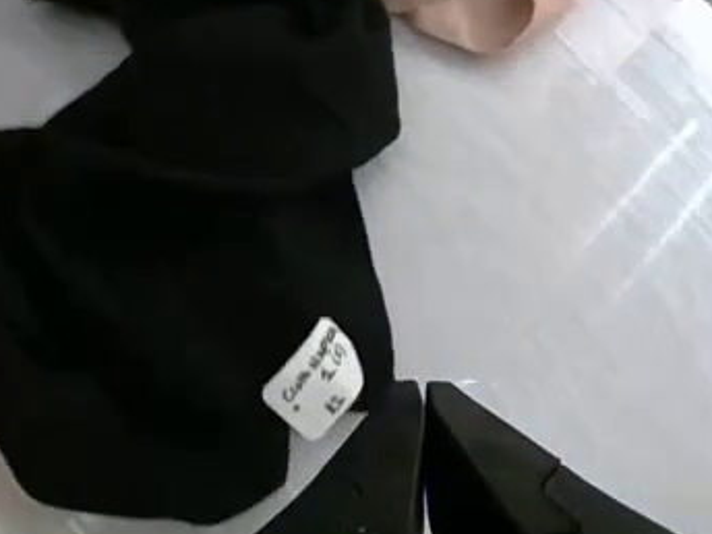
> From the camera, how far is the point at x=191, y=96, in millimetres?
297
> Please verify whether the lens is less than 200 mm from the point at x=617, y=334.
Nope
> Between the point at x=617, y=334 and the point at x=191, y=96, how far is it, in millimetres?
249
> In this image, which is closer: the point at x=119, y=276 or the point at x=603, y=462?
point at x=119, y=276
> What depth would a depth sensor at the camera report for the point at x=56, y=156, in millimetres?
290
> Depth of the point at x=75, y=255 from the viewer, in millimetres?
289
> I need to know: is the point at x=398, y=305 over 200 mm from the camera?
Yep
